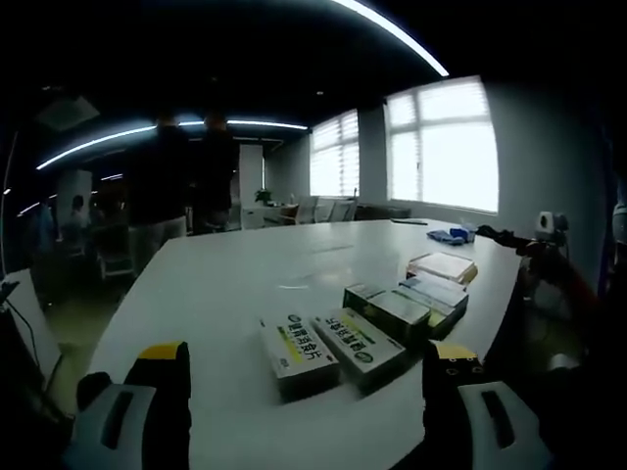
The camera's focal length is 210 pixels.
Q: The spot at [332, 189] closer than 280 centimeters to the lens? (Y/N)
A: N.
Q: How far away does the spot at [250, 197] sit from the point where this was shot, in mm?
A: Approx. 6049 millimeters.
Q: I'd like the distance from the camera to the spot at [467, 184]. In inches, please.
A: Approx. 75.5 inches.
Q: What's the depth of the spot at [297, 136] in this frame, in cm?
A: Approx. 553.0 centimeters.
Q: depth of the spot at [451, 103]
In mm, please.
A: Approx. 1752 millimeters.
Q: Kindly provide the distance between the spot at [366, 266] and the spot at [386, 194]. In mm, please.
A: Approx. 3010 millimeters.
